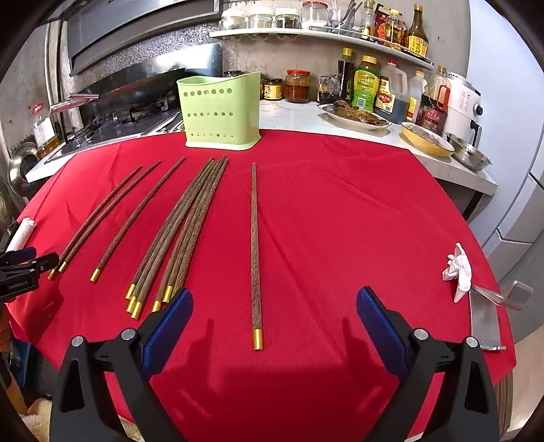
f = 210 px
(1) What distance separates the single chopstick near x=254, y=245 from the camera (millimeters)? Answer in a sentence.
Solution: The single chopstick near x=254, y=245 lies at roughly 196 mm from the camera.
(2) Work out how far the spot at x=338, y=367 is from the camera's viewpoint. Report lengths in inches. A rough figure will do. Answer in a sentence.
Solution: The range from the camera to the spot at x=338, y=367 is 5 in.
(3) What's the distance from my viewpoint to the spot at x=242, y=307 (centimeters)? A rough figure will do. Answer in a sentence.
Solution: Seen from the camera, the spot at x=242, y=307 lies at a depth of 16 cm.
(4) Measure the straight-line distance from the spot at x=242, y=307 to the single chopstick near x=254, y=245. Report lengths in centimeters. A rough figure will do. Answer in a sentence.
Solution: The single chopstick near x=254, y=245 lies at a distance from the spot at x=242, y=307 of about 6 cm.
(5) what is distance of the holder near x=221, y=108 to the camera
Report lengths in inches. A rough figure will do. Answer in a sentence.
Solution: The distance from the camera to the holder near x=221, y=108 is 12 in.
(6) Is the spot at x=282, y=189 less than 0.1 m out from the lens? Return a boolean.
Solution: false
